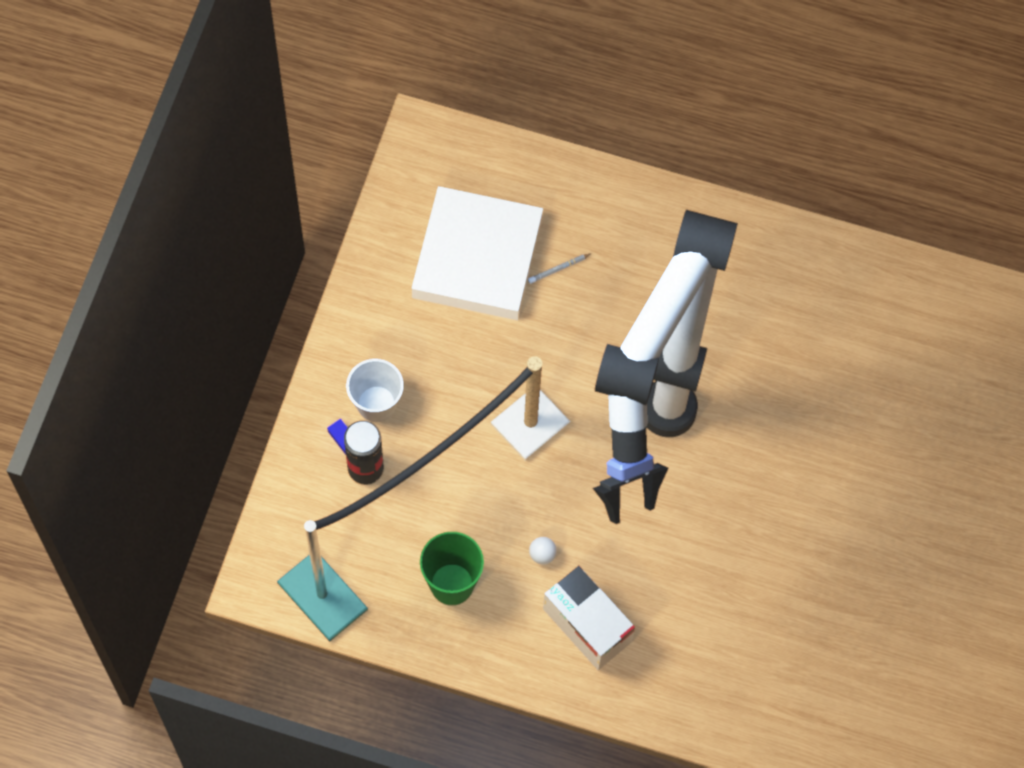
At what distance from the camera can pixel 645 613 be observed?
3.652 meters

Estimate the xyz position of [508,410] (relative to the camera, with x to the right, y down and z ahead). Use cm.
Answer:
(-0.5, 3.9, 374.6)

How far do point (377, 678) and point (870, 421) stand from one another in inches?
42.60

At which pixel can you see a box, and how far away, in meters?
[477,253], 3.813 meters

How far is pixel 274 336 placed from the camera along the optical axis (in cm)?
461.9

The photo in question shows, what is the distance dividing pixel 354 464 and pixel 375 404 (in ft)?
0.485

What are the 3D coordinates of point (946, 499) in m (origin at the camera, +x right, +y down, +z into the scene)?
(0.634, 0.169, 3.723)

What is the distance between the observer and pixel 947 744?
3589mm

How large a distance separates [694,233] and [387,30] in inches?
68.79

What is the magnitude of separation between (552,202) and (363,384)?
0.418 meters

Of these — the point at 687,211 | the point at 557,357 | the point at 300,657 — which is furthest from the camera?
the point at 300,657

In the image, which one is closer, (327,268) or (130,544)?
(130,544)

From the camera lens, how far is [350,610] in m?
3.630

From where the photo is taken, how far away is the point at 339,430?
12.225ft

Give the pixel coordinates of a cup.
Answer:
(451, 566)

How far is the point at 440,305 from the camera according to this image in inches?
150.46

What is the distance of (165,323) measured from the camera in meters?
3.776

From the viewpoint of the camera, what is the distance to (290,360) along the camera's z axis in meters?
4.602

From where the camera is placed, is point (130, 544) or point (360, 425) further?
point (130, 544)
